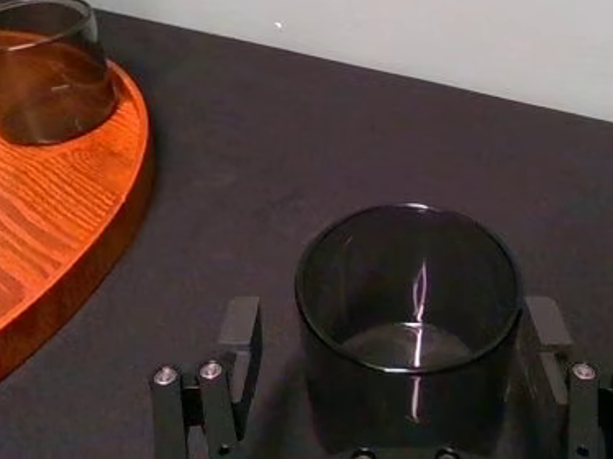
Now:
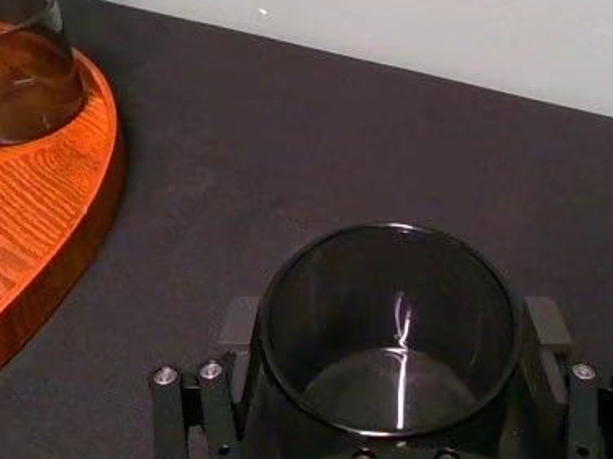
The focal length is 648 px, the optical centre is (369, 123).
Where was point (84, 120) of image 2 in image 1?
[116, 122]
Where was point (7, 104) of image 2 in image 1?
[45, 107]
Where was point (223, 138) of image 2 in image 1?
[244, 139]
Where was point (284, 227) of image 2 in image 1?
[302, 216]
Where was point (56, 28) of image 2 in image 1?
[92, 38]
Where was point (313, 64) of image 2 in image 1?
[326, 73]
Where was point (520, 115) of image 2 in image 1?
[518, 118]
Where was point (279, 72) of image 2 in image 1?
[294, 80]
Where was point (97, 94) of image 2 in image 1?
[127, 99]
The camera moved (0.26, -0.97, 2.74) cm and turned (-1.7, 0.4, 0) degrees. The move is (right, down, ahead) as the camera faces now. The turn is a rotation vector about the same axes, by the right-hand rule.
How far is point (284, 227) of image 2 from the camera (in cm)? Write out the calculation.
In image 1: (302, 216)
Lens distortion: small
Corrected for the turn = (302, 216) rotated by (1.7, -0.4, 0) degrees = (298, 197)
Disparity in y = 197 − 227 = -30 px
Pixels from centre = 197 − 123 = 74 px
Depth = (focal length × move down − pixels from centre × move ahead) / disparity = (648 × (-0.97) − 74 × 2.74) / (-30) = (-628.56 − 202.76) / (-30) = -831.32 / (-30) = 27.7 cm
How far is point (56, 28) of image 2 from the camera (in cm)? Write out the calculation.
In image 1: (92, 38)
Lens distortion: small
Corrected for the turn = (92, 38) rotated by (1.7, -0.4, 0) degrees = (85, 18)
Disparity in x = 85 − 56 = 29 px
Pixels from centre = 85 − 369 = -284 px
Depth = (focal length × move right − pixels from centre × move ahead) / disparity = (648 × 0.26 − (-284) × 2.74) / 29 = (168.48 − (-778.16)) / 29 = 946.64 / 29 = 32.6 cm
